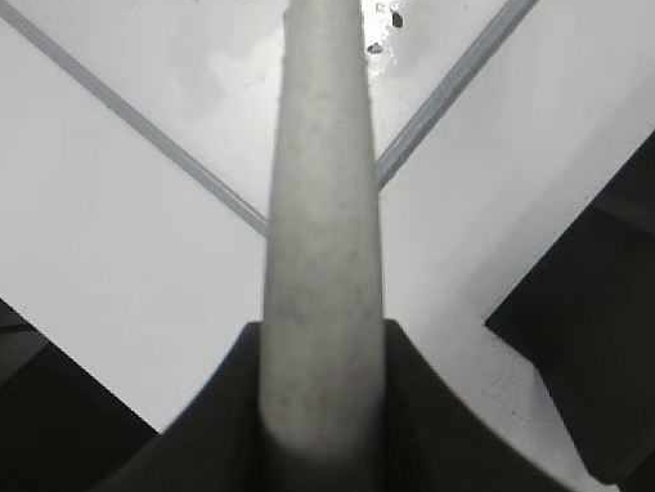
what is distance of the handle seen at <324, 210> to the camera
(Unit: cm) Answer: 8.6 cm
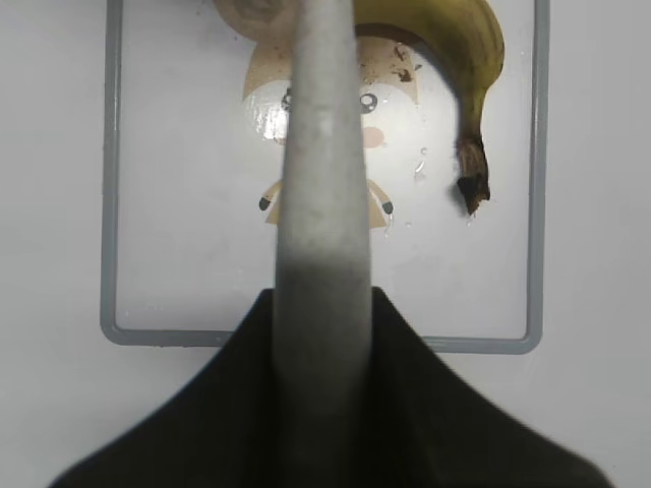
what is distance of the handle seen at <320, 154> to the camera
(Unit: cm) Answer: 8.5 cm
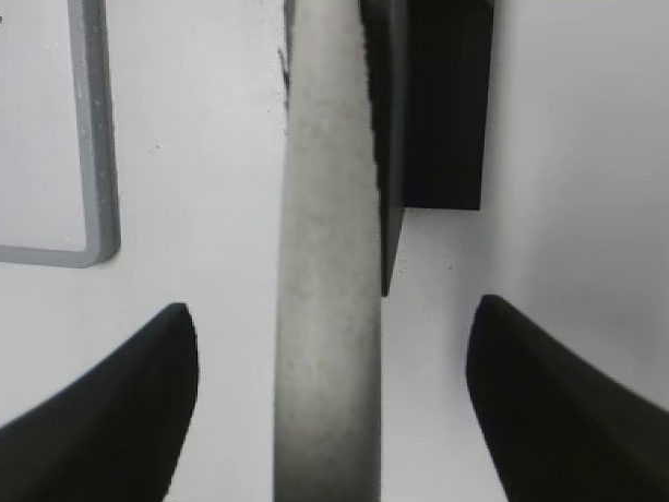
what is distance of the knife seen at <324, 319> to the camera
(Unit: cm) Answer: 8.7 cm
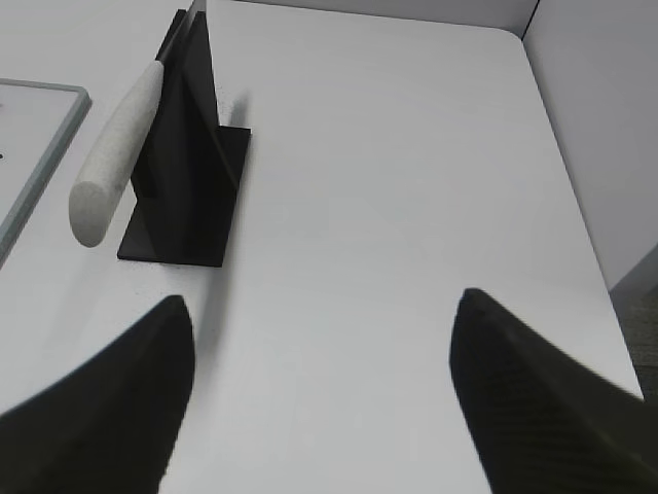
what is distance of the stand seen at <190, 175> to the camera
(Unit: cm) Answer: 39.0 cm
